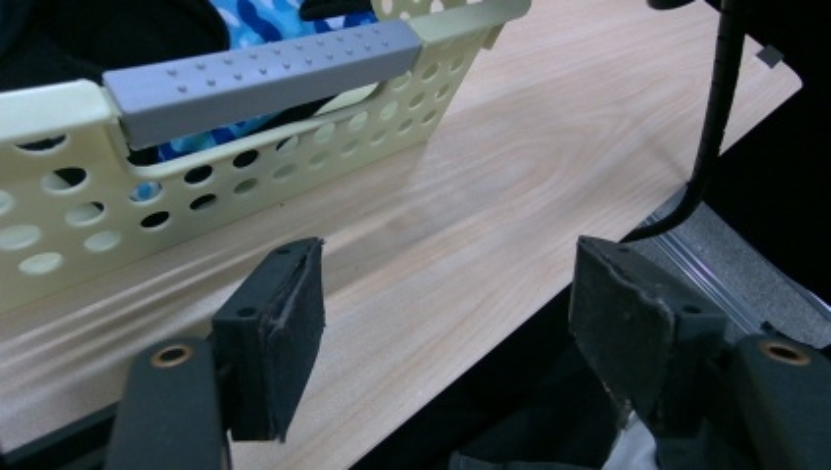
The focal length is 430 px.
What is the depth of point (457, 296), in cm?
17.7
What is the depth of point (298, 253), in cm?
8.8
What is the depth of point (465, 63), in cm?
17.5
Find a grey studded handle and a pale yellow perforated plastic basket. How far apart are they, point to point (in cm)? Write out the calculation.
Grey studded handle: pixel (189, 94), depth ≈ 8.5 cm
Pale yellow perforated plastic basket: pixel (79, 230), depth ≈ 11.3 cm
Offset across the image ≈ 5.2 cm
Depth offset = 11.3 - 8.5 = 2.8 cm
Straight-line distance = sqrt(offset across the image^2 + depth offset^2) = sqrt(5.2^2 + 2.8^2) = 5.9 cm
